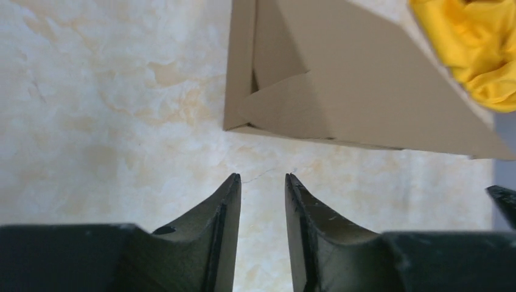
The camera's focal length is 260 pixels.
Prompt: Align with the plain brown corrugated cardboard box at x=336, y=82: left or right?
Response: right

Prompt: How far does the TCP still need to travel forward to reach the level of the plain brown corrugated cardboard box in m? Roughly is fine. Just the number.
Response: 0.08

